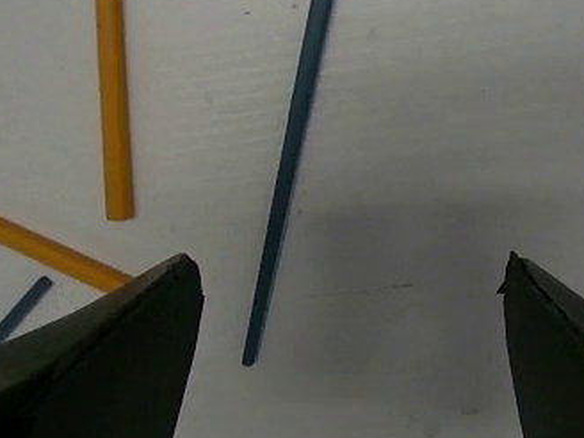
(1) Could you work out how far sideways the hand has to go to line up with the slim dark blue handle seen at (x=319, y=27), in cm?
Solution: 1.2 to the left
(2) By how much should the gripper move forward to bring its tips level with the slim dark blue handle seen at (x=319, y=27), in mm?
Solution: 84
